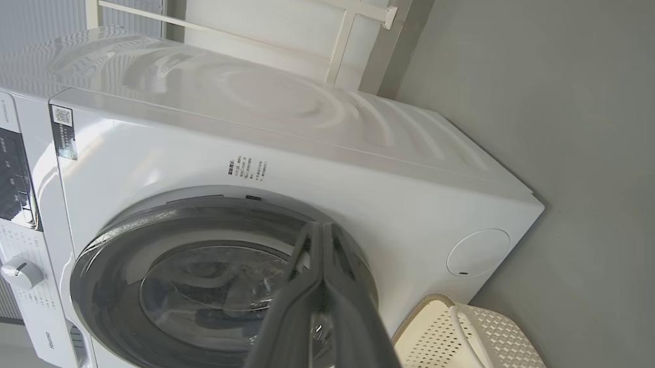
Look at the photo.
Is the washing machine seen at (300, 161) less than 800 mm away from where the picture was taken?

yep

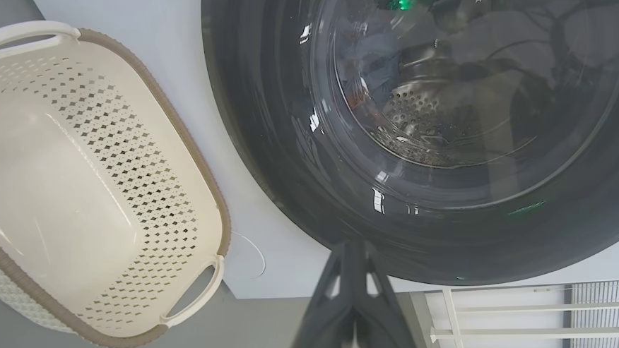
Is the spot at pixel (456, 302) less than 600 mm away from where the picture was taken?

nope

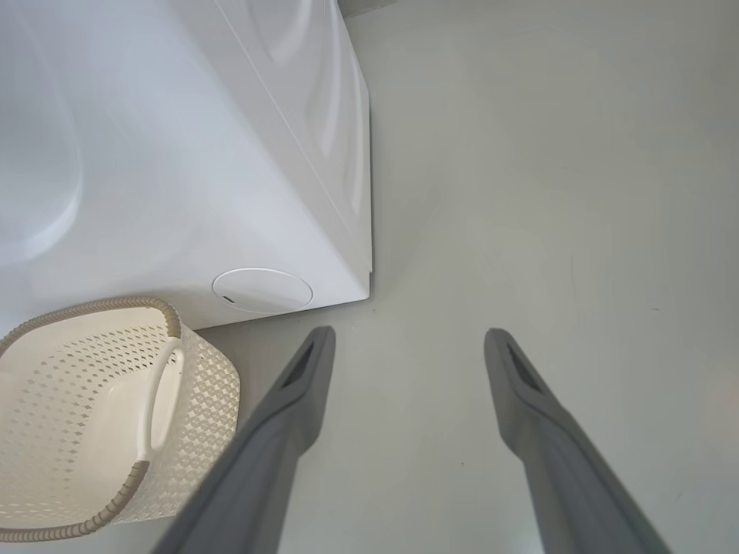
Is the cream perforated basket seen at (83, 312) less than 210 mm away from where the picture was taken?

nope

